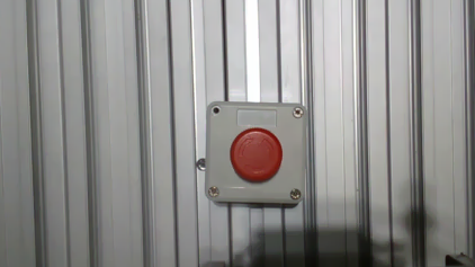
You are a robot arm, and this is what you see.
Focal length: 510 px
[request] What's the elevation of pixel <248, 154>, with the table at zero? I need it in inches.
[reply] 3.5
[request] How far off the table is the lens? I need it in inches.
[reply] 16.7
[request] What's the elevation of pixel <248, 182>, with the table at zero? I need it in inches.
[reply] 2.8
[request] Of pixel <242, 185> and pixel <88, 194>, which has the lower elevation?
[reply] pixel <88, 194>
